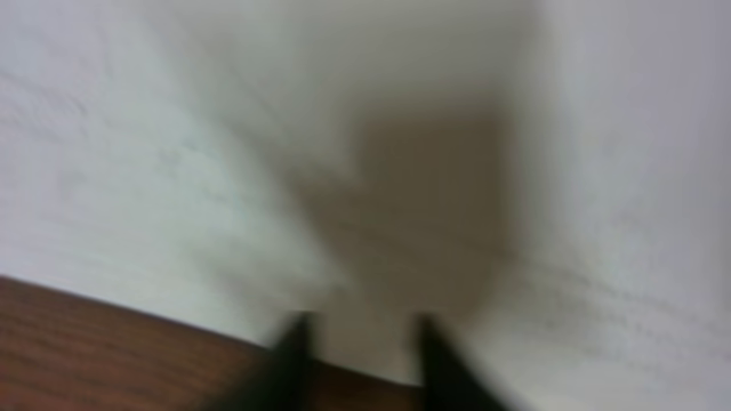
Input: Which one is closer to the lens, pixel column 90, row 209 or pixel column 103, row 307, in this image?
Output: pixel column 90, row 209
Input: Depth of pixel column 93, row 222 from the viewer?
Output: around 17.4 centimeters
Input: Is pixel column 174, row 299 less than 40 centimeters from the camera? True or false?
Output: true
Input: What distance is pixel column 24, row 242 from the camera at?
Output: around 18.2 centimeters
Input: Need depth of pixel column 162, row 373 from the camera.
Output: around 20.1 centimeters
